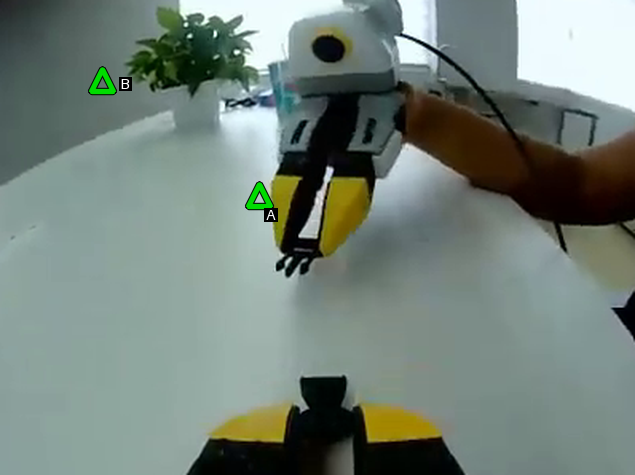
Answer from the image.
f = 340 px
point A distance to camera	351 millimeters.
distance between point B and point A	2574 millimeters.
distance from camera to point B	2008 millimeters.
